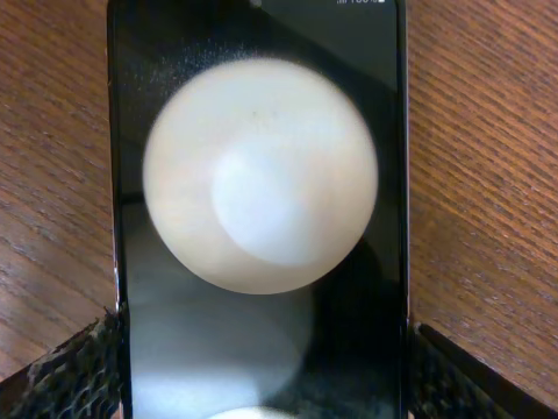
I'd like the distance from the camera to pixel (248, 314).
I'd say 3.4 inches.
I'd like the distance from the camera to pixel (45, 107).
I'd say 4.1 inches.
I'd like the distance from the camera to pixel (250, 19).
I'd say 3.3 inches.
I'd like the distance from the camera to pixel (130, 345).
I'd say 3.4 inches.
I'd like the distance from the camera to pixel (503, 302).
I'd say 4.2 inches.
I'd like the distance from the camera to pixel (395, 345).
I'd say 3.5 inches.
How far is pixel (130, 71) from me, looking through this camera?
3.3 inches from the camera.
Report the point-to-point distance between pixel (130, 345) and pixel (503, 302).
roughly 3.9 inches
